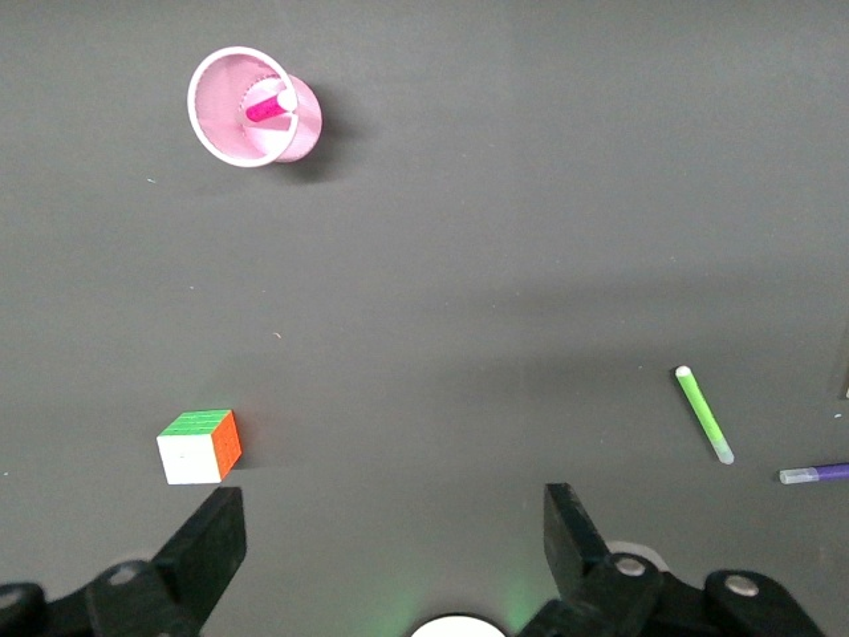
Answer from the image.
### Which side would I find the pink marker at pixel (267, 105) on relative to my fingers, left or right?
For the pink marker at pixel (267, 105), it's left.

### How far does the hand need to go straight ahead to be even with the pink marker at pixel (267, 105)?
The pink marker at pixel (267, 105): 29.2 centimetres.

